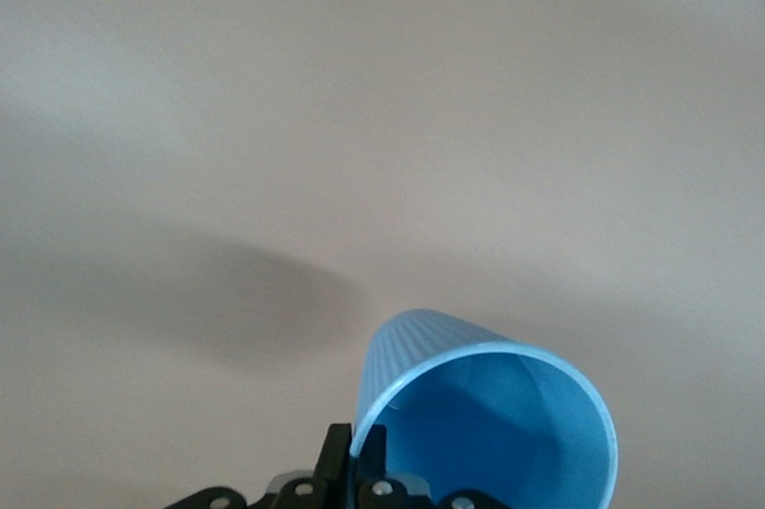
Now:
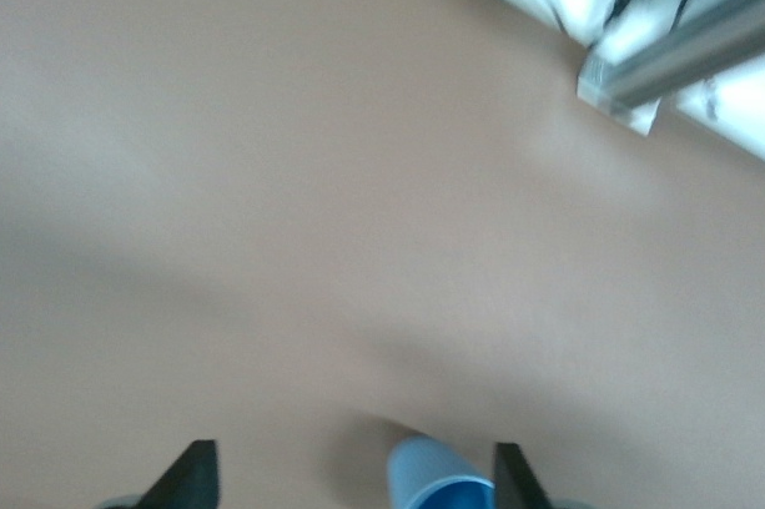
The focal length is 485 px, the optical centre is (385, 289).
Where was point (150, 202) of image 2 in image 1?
[162, 110]
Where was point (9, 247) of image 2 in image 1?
[0, 186]
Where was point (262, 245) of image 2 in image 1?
[308, 150]
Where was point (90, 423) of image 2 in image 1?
[136, 386]
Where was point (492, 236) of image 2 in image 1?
[590, 110]
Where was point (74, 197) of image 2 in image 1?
[67, 113]
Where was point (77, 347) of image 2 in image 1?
[106, 300]
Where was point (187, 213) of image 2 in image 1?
[210, 120]
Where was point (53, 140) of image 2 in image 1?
[24, 38]
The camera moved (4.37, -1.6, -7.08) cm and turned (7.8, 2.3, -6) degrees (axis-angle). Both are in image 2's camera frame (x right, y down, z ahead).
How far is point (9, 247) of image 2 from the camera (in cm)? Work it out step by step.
Match in image 1: (0, 186)
Lens distortion: small
Without the rotation = (0, 186) rotated by (-7.8, -2.3, 6) degrees = (-13, 210)
Parallax in y = 210 − 247 = -37 px
Pixels from centre = 210 − 289 = -79 px
Depth = (focal length × move down − pixels from centre × move ahead) ÷ parallax = (485 × (-1.6) − (-79) × (-7.08)) ÷ (-37) = (-776 − 559.32) ÷ (-37) = -1335.32 ÷ (-37) = 36.1 cm
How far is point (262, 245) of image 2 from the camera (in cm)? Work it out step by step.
Match in image 1: (308, 150)
Lens distortion: small
Without the rotation = (308, 150) rotated by (-7.8, -2.3, 6) degrees = (302, 210)
Parallax in x = 302 − 262 = 40 px
Pixels from centre = 302 − 385 = -83 px
Depth = (focal length × move right − pixels from centre × move ahead) ÷ parallax = (485 × 4.37 − (-83) × (-7.08)) ÷ 40 = (2119.45 − 587.64) ÷ 40 = 1531.81 ÷ 40 = 38.3 cm
